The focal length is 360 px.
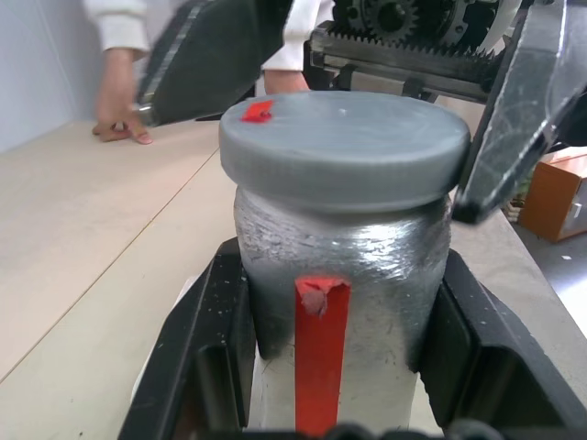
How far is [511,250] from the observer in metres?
0.319

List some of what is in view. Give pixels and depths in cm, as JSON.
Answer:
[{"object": "jar", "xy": [339, 266], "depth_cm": 6.0}]

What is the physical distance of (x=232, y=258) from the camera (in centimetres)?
7.7

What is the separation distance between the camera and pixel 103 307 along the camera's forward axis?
0.294 meters

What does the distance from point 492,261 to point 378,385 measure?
0.285 m

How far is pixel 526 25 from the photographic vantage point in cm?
7.2

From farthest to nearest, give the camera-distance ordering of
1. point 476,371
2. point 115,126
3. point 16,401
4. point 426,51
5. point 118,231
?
point 115,126 > point 118,231 > point 16,401 > point 426,51 > point 476,371

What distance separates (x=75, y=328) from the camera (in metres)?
0.276

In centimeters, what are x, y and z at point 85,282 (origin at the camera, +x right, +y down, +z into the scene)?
(-18.8, 5.6, 32.5)

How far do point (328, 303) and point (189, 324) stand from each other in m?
0.025

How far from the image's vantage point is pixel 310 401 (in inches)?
2.94

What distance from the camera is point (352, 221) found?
0.187 feet

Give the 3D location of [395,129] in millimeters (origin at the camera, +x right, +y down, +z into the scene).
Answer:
(18, -16, 62)

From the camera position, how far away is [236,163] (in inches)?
2.38

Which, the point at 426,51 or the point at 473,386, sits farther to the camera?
the point at 426,51

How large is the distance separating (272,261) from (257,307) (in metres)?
0.015

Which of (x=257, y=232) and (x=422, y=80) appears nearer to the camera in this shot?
(x=257, y=232)

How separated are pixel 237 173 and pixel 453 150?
35 mm
